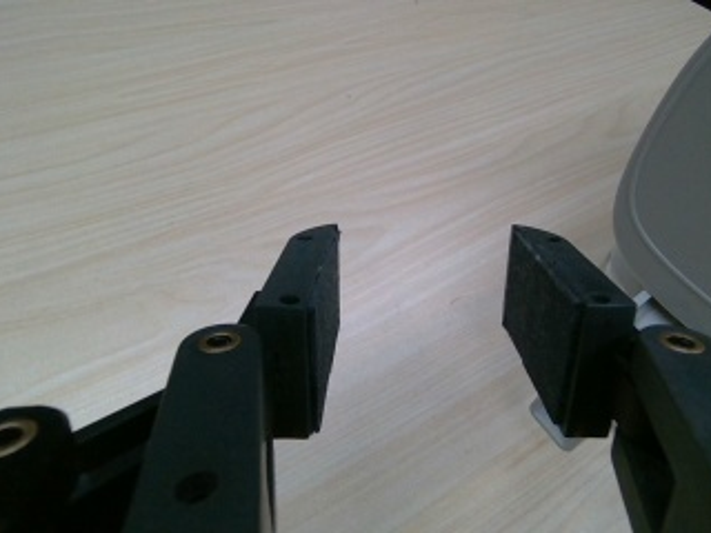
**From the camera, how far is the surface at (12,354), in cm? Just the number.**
22.0

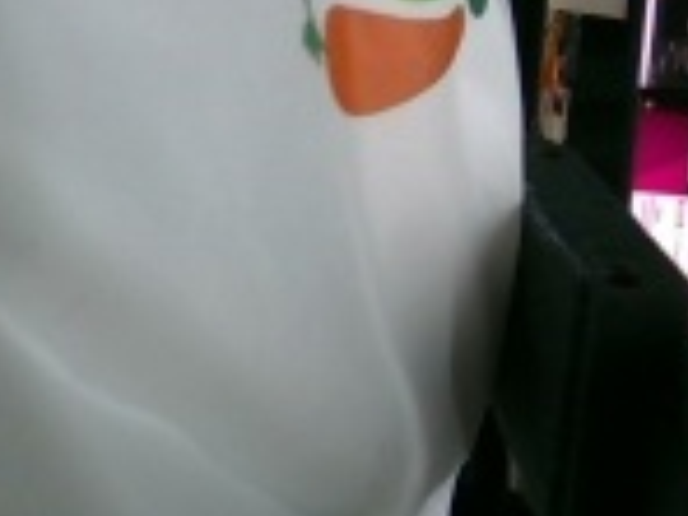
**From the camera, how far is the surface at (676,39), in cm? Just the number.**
203.0

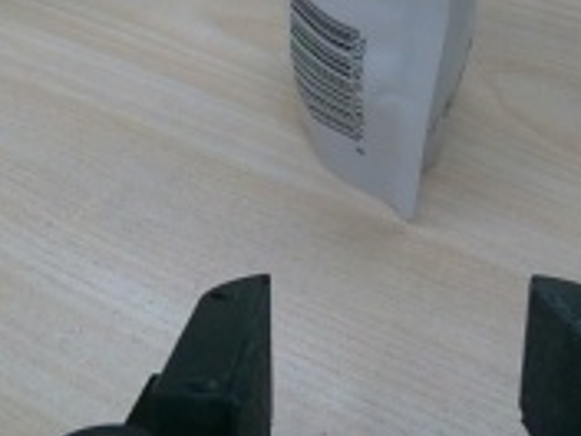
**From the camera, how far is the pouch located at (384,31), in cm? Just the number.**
14.5

